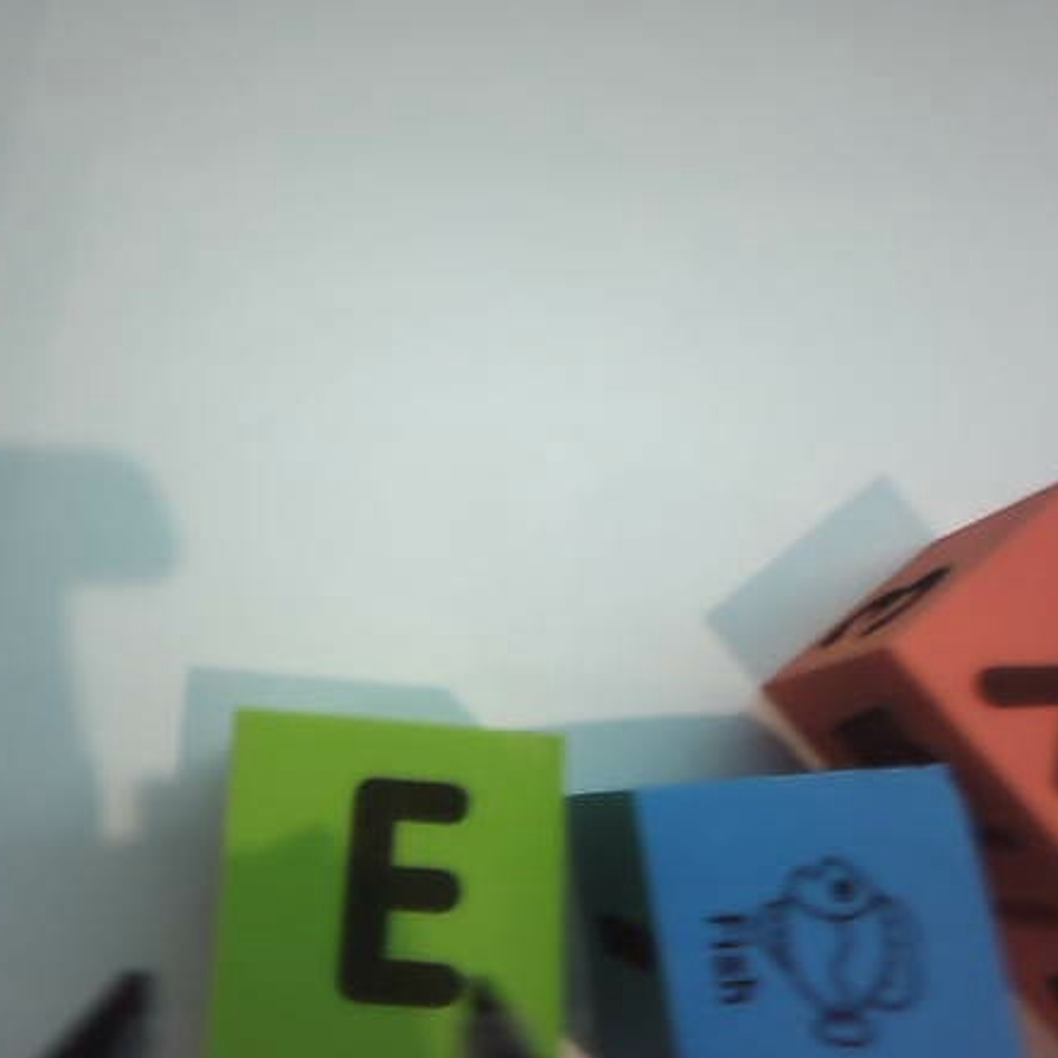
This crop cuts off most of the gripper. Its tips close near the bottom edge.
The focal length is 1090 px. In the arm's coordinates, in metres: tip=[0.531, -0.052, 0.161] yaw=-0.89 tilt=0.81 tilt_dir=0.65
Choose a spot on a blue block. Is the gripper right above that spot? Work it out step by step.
Blue block: pixel (828, 991)
Where the gripper would land: (323, 981)
Gap right in the picture ≈ 0.071 m
Gap up in the picture ≈ 0.000 m
Picture right, in the arm's axes = (cos(yaw), sin(yaw)) = (cos(-0.89), sin(-0.89)) = (0.629, -0.777)
Picture up, in the arm's axes = (-sin(yaw), cos(yaw)) = (0.777, 0.629)
Move = gap right · picture right + gap up · picture up = 0.071 · (0.629, -0.777) + 0.000 · (0.777, 0.629) = (0.045, -0.055) m
Goal = tip + move = (0.531, -0.052) + (0.045, -0.055) = (0.576, -0.107) m
Distance to move = √(0.045² + (-0.055)²) = 0.071 m
Lined up (within 0.02 m)? 0.071 ≥ 0.02, so no
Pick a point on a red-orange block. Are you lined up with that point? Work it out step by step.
Red-orange block: pixel (1003, 660)
Where the gripper would land: (323, 981)
Gap right in the picture ≈ 0.101 m
Gap up in the picture ≈ 0.049 m
Picture right, in the arm's axes = (cos(yaw), sin(yaw)) = (cos(-0.89), sin(-0.89)) = (0.629, -0.777)
Picture up, in the arm's axes = (-sin(yaw), cos(yaw)) = (0.777, 0.629)
Move = gap right · picture right + gap up · picture up = 0.101 · (0.629, -0.777) + 0.049 · (0.777, 0.629) = (0.102, -0.048) m
Goal = tip + move = (0.531, -0.052) + (0.102, -0.048) = (0.633, -0.100) m
Distance to move = √(0.102² + (-0.048)²) = 0.113 m
Lined up (within 0.02 m)? 0.113 ≥ 0.02, so no
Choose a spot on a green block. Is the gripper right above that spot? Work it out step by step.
Green block: pixel (443, 816)
Where the gripper would land: (323, 981)
Gap right in the picture ≈ 0.015 m
Gap up in the picture ≈ 0.022 m
Picture right, in the arm's axes = (cos(yaw), sin(yaw)) = (cos(-0.89), sin(-0.89)) = (0.629, -0.777)
Picture up, in the arm's axes = (-sin(yaw), cos(yaw)) = (0.777, 0.629)
Move = gap right · picture right + gap up · picture up = 0.015 · (0.629, -0.777) + 0.022 · (0.777, 0.629) = (0.027, 0.002) m
Goal = tip + move = (0.531, -0.052) + (0.027, 0.002) = (0.558, -0.050) m
Distance to move = √(0.027² + 0.002²) = 0.027 m
Lined up (within 0.02 m)? 0.027 ≥ 0.02, so no
